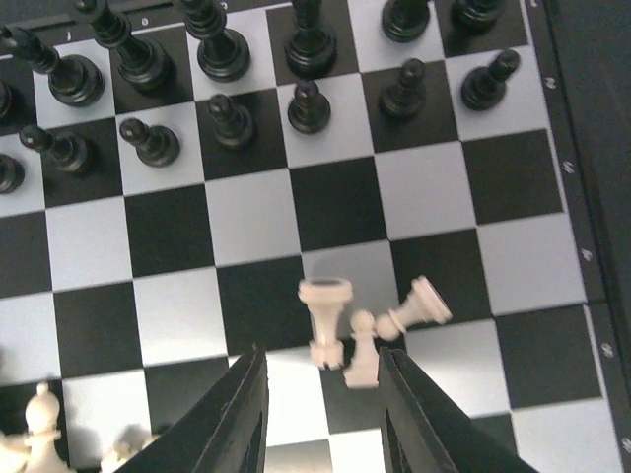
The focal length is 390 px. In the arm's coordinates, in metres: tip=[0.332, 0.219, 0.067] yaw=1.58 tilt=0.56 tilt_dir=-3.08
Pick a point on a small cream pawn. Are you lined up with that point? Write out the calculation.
Small cream pawn: pixel (360, 374)
Spot straight below the gripper: (325, 348)
Gap right in the image ≈ 0.011 m
Gap up in the image ≈ -0.008 m
Image right, in the arm's axes = (cos(yaw), sin(yaw)) = (cos(1.58), sin(1.58)) = (-0.009, 1.000)
Image up, in the arm's axes = (-sin(yaw), cos(yaw)) = (-1.000, -0.009)
Move = gap right × image right + gap up × image up = 0.011 × (-0.009, 1.000) + (-0.008) × (-1.000, -0.009) = (0.008, 0.011) m
Target = tip + move = (0.332, 0.219) + (0.008, 0.011) = (0.340, 0.230) m
Distance to move = √(0.008² + 0.011²) = 0.014 m
Lined up (within 0.02 m)? 0.014 < 0.02, so yes
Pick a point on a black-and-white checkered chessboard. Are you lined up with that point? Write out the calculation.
Black-and-white checkered chessboard: pixel (143, 273)
Spot straight below the gripper: (325, 348)
Gap right in the image ≈ -0.067 m
Gap up in the image ≈ 0.025 m
Image right, in the arm's axes = (cos(yaw), sin(yaw)) = (cos(1.58), sin(1.58)) = (-0.009, 1.000)
Image up, in the arm's axes = (-sin(yaw), cos(yaw)) = (-1.000, -0.009)
Move = gap right × image right + gap up × image up = -0.067 × (-0.009, 1.000) + 0.025 × (-1.000, -0.009) = (-0.024, -0.067) m
Target = tip + move = (0.332, 0.219) + (-0.024, -0.067) = (0.308, 0.152) m
Distance to move = √((-0.024)² + (-0.067)²) = 0.071 m
Lined up (within 0.02 m)? 0.071 ≥ 0.02, so no
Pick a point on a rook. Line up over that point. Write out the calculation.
Rook: pixel (75, 81)
Spot straight below the gripper: (325, 348)
Gap right in the image ≈ -0.090 m
Gap up in the image ≈ 0.095 m
Image right, in the arm's axes = (cos(yaw), sin(yaw)) = (cos(1.58), sin(1.58)) = (-0.009, 1.000)
Image up, in the arm's axes = (-sin(yaw), cos(yaw)) = (-1.000, -0.009)
Move = gap right × image right + gap up × image up = -0.090 × (-0.009, 1.000) + 0.095 × (-1.000, -0.009) = (-0.094, -0.091) m
Target = tip + move = (0.332, 0.219) + (-0.094, -0.091) = (0.238, 0.128) m
Distance to move = √((-0.094)² + (-0.091)²) = 0.131 m
Lined up before moving (within 0.02 m)? 0.131 ≥ 0.02, so no
